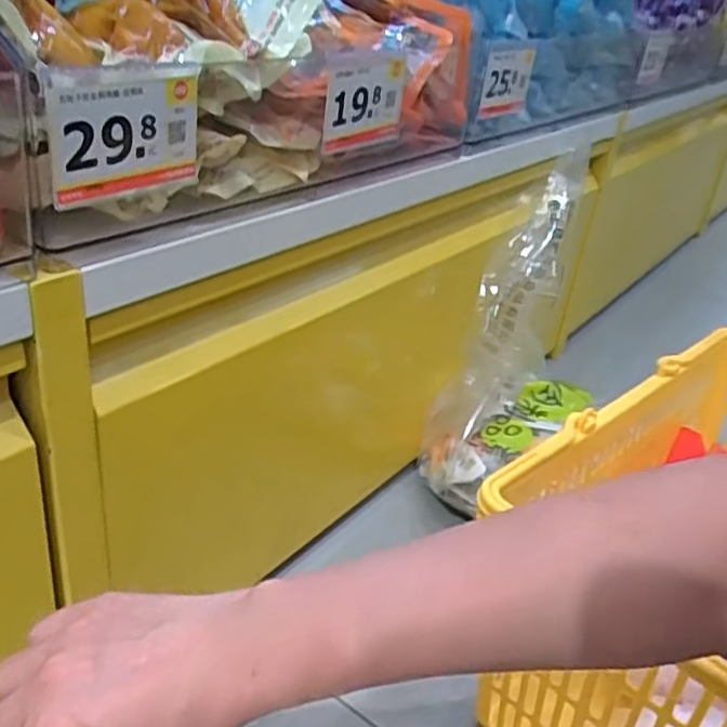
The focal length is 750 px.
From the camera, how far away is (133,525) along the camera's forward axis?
79.6 cm

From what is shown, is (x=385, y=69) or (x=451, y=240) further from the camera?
(x=451, y=240)

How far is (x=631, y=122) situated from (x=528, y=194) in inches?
12.01

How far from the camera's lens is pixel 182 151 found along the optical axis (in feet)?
1.393

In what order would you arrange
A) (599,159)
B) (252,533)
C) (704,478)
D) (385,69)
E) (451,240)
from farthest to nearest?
(599,159)
(252,533)
(451,240)
(385,69)
(704,478)

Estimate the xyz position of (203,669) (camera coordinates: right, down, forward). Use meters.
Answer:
(-0.064, 0.123, 0.302)

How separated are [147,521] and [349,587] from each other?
0.552 metres

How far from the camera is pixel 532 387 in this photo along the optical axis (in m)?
0.867

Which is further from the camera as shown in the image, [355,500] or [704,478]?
[355,500]

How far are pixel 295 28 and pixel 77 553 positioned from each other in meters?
0.372

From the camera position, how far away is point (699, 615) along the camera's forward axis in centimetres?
28.7

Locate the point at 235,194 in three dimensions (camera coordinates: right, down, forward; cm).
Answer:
(-8.4, -11.1, 49.1)

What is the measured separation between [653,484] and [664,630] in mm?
57

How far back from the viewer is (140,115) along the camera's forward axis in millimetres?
393

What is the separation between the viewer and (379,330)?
0.932m

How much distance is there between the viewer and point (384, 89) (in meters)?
0.555

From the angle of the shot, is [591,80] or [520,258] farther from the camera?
[591,80]

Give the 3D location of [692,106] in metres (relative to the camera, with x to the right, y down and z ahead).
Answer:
(0.576, -0.449, 1.311)

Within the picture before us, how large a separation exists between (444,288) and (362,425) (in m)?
0.185

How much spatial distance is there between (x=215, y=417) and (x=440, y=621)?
21.96 inches

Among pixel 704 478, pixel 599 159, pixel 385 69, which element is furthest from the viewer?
pixel 599 159

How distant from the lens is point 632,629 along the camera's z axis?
11.60 inches

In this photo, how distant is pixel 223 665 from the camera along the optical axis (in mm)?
302
